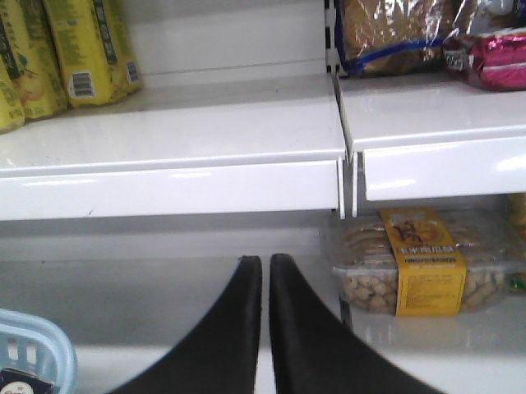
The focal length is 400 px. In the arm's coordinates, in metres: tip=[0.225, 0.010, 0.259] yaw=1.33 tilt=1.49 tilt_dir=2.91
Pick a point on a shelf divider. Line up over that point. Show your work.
Shelf divider: at (345, 164)
Going straight down, the gripper lands: below the picture
Offset right in the picture ≈ 0.049 m
Offset up in the picture ≈ 0.125 m
Picture right, in the arm's axes = (cos(yaw), sin(yaw)) = (cos(1.33), sin(1.33)) = (0.238, 0.971)
Picture up, in the arm's axes = (-sin(yaw), cos(yaw)) = (-0.971, 0.238)
Move = offset right × picture right + offset up × picture up = 0.049 × (0.238, 0.971) + 0.125 × (-0.971, 0.238) = (-0.110, 0.077) m
Target = tip + move = (0.225, 0.010) + (-0.110, 0.077) = (0.115, 0.087) m
Length of the move = √((-0.110)² + 0.077²) = 0.134 m
Lined up to begin with (within 0.02 m)? 0.134 ≥ 0.02, so no
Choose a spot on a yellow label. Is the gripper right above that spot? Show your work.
Yellow label: at (411, 263)
Going straight down, the gripper lands: below the picture
Offset right in the picture ≈ 0.151 m
Offset up in the picture ≈ 0.286 m
Picture right, in the arm's axes = (cos(yaw), sin(yaw)) = (cos(1.33), sin(1.33)) = (0.238, 0.971)
Picture up, in the arm's axes = (-sin(yaw), cos(yaw)) = (-0.971, 0.238)
Move = offset right × picture right + offset up × picture up = 0.151 × (0.238, 0.971) + 0.286 × (-0.971, 0.238) = (-0.242, 0.215) m
Target = tip + move = (0.225, 0.010) + (-0.242, 0.215) = (-0.017, 0.225) m
Length of the move = √((-0.242)² + 0.215²) = 0.324 m
Lined up (within 0.02 m)? 0.324 ≥ 0.02, so no
